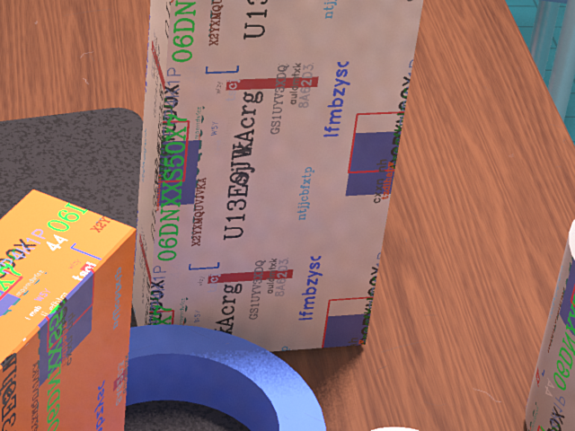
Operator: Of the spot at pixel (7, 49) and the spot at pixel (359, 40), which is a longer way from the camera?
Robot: The spot at pixel (7, 49) is further away.
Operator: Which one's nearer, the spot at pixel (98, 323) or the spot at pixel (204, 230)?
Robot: The spot at pixel (98, 323).
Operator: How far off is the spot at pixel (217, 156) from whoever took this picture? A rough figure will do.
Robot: Roughly 25 inches.
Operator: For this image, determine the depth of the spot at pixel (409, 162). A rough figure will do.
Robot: Roughly 33 inches from the viewpoint.
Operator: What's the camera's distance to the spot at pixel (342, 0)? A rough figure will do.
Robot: About 24 inches.
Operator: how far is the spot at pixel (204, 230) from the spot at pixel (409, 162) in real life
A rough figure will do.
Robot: Around 8 inches, point to point.
